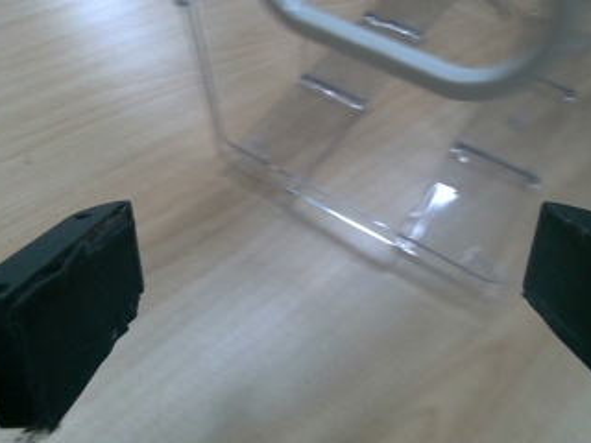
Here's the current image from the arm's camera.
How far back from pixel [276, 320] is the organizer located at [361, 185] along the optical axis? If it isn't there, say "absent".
3.6 centimetres.
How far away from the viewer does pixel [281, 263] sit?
18.0 centimetres.
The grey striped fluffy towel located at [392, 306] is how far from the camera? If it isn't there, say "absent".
absent
